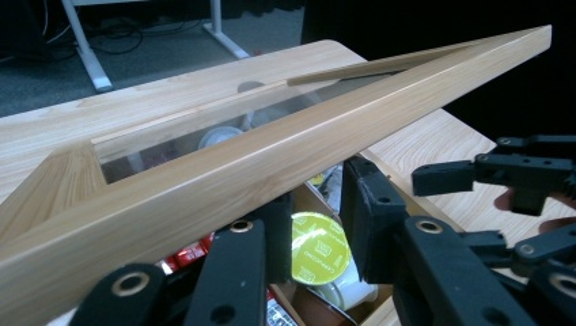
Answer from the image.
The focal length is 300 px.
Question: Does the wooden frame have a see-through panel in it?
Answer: Yes, it does.

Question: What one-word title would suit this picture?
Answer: Unboxing

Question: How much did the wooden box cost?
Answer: Can't tell from the photo.

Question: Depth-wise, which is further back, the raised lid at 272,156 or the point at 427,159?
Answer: the point at 427,159

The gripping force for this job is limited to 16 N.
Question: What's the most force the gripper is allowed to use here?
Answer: The gripping force is limited to 16 N.

